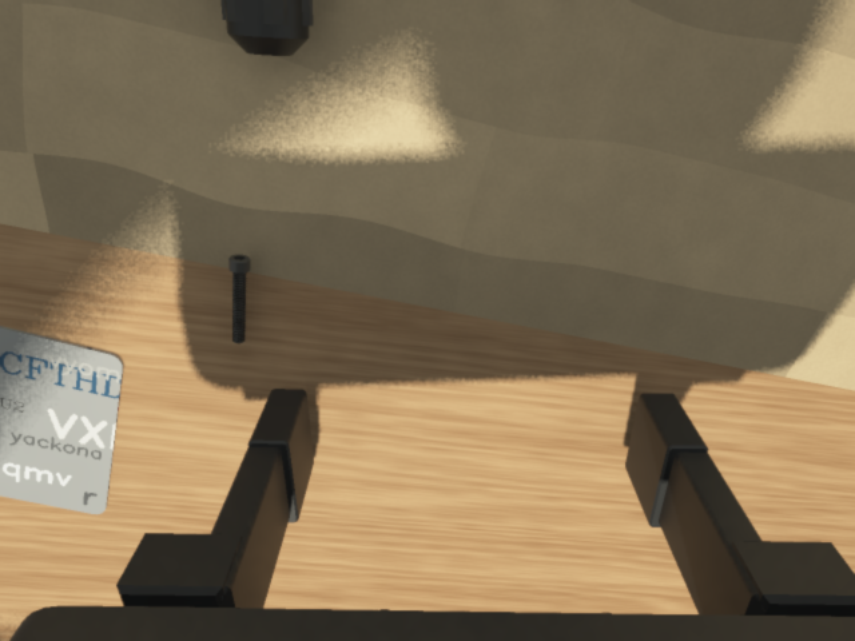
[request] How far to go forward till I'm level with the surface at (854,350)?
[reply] 0.8 cm along the approach axis.
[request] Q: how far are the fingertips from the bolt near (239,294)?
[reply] Something like 6.6 cm.
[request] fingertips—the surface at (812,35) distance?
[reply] The gap is 11.2 cm.
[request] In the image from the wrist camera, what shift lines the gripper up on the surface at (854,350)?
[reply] I'd say 9.7 cm to the right and 2.0 cm up.
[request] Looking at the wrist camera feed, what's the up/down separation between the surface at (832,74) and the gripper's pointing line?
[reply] Target offset 8.5 cm up.
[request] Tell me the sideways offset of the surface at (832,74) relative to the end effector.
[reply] About 7.0 cm to the right.
